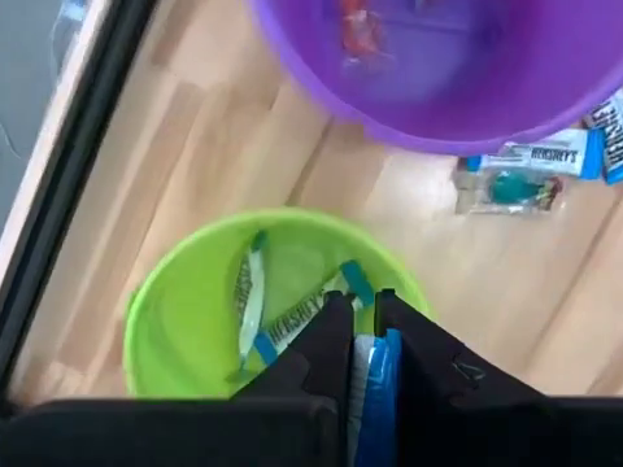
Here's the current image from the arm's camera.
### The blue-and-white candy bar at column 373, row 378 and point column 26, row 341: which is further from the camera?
Point column 26, row 341

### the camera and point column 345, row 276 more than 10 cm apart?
Yes

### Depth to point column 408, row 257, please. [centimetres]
30.4 cm

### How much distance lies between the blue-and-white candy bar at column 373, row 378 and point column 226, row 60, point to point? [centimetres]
26.3 cm

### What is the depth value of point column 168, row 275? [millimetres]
200 mm

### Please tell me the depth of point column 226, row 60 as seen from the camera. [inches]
11.3 in

